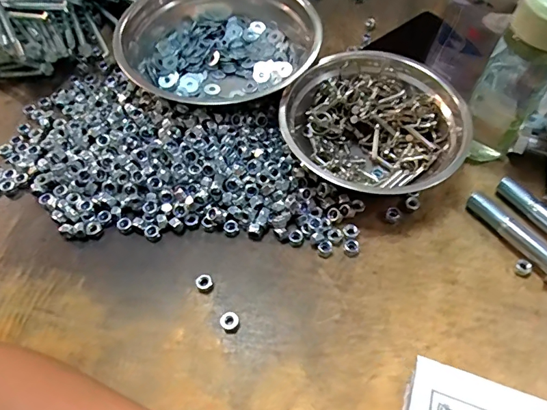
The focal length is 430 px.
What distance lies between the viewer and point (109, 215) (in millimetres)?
472

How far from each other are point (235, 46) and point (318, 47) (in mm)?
142

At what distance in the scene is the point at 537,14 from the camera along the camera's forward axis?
14.50 inches

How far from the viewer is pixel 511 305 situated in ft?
1.406

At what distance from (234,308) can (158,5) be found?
1.308 ft

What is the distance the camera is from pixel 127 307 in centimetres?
42.8

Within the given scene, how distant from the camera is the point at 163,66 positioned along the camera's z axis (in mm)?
580

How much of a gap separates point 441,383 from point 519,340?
5.29 inches

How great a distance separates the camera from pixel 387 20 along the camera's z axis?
675mm

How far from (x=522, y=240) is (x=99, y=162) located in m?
0.463

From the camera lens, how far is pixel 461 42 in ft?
2.083

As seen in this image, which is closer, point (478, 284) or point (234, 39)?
point (478, 284)

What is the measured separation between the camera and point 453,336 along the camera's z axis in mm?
413

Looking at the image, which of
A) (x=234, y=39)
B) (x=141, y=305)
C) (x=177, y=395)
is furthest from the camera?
(x=234, y=39)

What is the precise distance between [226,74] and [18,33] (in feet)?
0.977

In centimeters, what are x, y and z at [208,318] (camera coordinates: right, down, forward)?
(-6.2, 11.1, 42.1)

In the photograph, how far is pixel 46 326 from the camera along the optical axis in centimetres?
42.3

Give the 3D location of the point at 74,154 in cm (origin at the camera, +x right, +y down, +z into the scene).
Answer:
(-22.7, -5.8, 50.3)

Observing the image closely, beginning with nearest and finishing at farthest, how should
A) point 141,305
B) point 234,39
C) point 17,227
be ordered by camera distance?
point 141,305
point 17,227
point 234,39

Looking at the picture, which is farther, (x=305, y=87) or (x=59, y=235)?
(x=305, y=87)

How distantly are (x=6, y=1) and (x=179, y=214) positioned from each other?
42.7cm

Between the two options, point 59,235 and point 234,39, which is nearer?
point 59,235

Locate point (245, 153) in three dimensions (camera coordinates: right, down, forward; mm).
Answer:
(-31, -57, 480)
